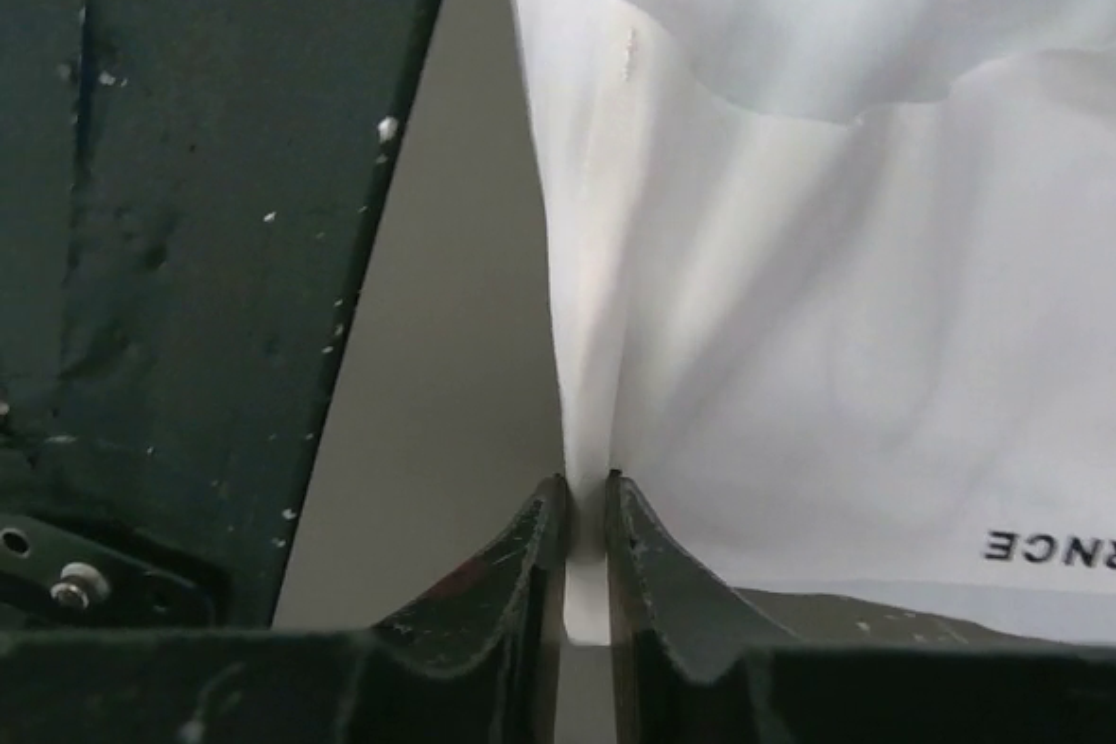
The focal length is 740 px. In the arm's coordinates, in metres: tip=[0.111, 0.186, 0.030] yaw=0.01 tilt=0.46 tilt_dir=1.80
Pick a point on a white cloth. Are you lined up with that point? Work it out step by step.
White cloth: pixel (876, 184)
Going straight down, the gripper lands at: (589, 484)
Error right in the image ≈ 0.052 m
Error up in the image ≈ 0.059 m
Image right, in the arm's axes = (cos(yaw), sin(yaw)) = (cos(0.01), sin(0.01)) = (1.000, 0.010)
Image up, in the arm's axes = (-sin(yaw), cos(yaw)) = (-0.010, 1.000)
Move = error right · image right + error up · image up = 0.052 · (1.000, 0.010) + 0.059 · (-0.010, 1.000) = (0.051, 0.060) m
Goal = tip + move = (0.111, 0.186) + (0.051, 0.060) = (0.162, 0.246) m
Distance to move = √(0.051² + 0.060²) = 0.079 m
Lined up (within 0.02 m)? 0.079 ≥ 0.02, so no
